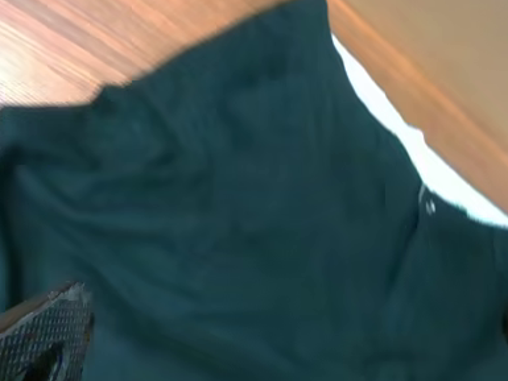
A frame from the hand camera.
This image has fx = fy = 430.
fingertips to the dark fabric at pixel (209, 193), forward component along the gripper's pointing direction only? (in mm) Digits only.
210
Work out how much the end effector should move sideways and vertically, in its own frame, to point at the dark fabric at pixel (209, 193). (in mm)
left 71; down 103
